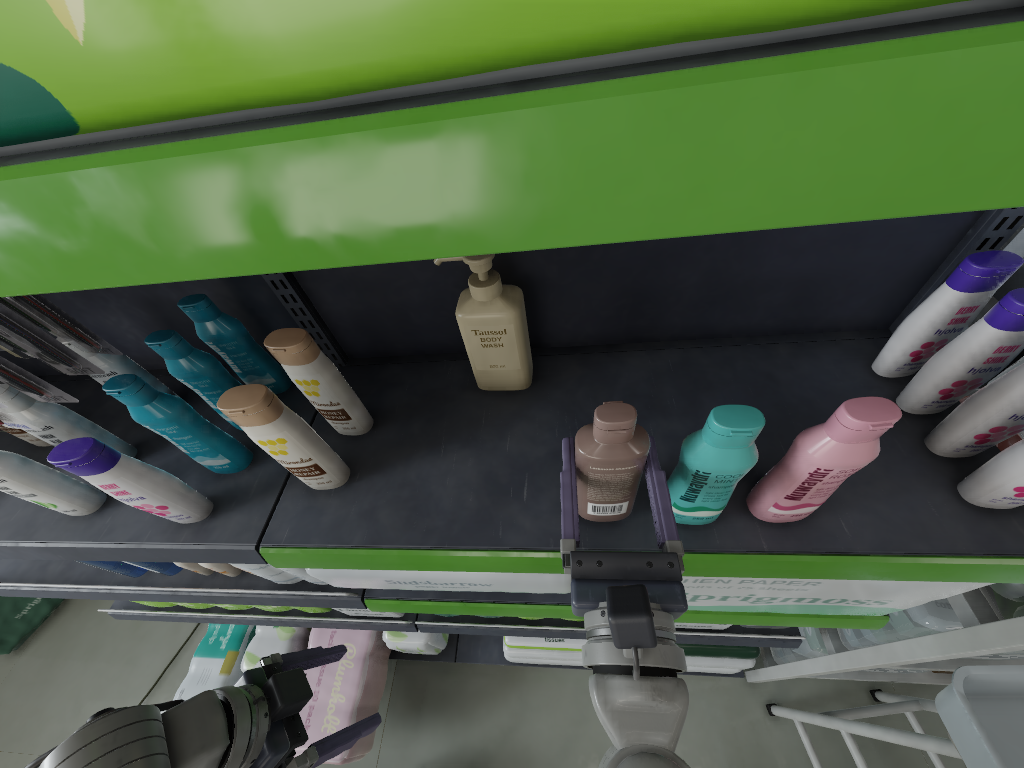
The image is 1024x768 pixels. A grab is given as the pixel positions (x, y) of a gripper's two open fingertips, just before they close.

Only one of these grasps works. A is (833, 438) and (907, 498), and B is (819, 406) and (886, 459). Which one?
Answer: B

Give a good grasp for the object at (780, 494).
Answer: [[818, 412], [880, 454]]

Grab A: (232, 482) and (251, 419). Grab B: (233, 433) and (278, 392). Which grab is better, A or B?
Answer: B

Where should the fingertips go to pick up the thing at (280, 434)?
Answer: [[241, 445], [280, 388]]

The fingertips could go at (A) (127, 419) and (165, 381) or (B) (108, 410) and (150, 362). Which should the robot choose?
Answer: A

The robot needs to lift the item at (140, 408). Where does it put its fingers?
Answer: [[121, 421], [167, 380]]

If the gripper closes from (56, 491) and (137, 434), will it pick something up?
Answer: Yes

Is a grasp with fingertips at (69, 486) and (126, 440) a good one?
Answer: Yes

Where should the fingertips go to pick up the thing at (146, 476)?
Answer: [[84, 487], [115, 444]]

